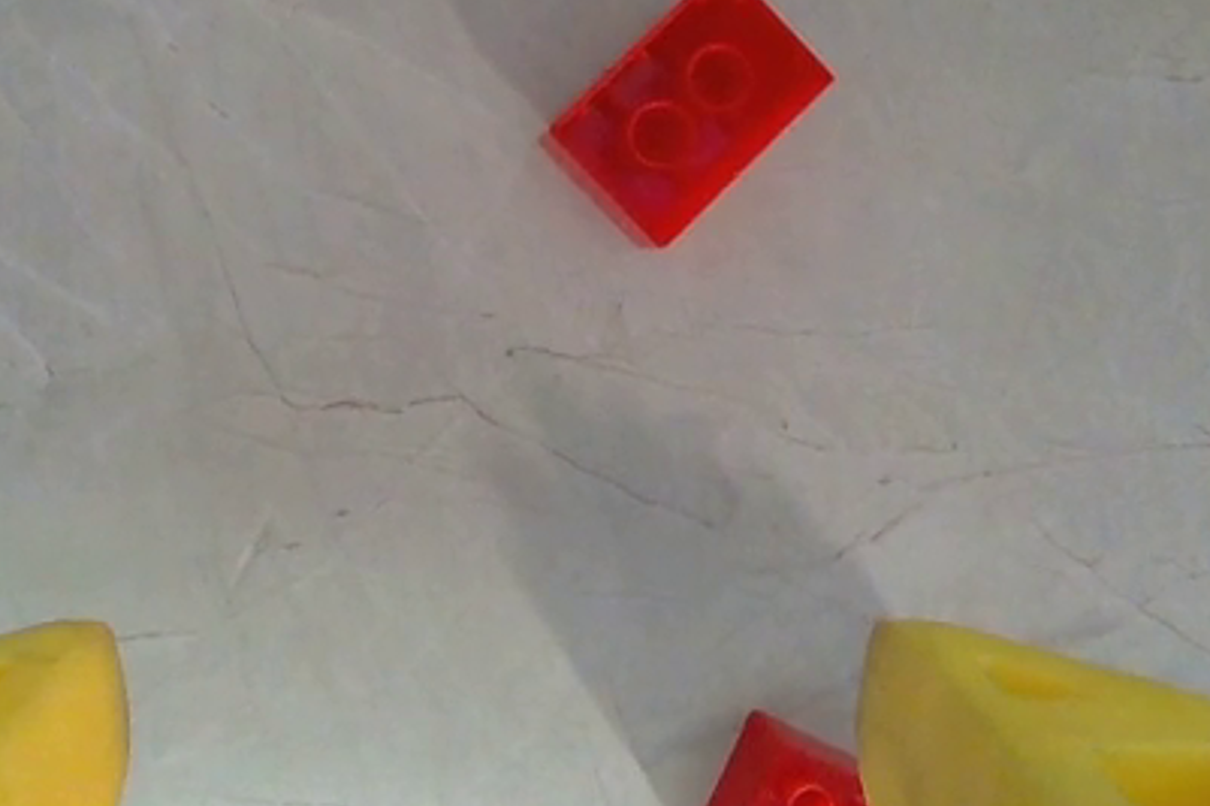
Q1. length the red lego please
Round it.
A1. Approx. 0.05 metres.

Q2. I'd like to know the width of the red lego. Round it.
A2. Approx. 0.03 metres.

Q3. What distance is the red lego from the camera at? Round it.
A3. Approx. 0.23 metres.

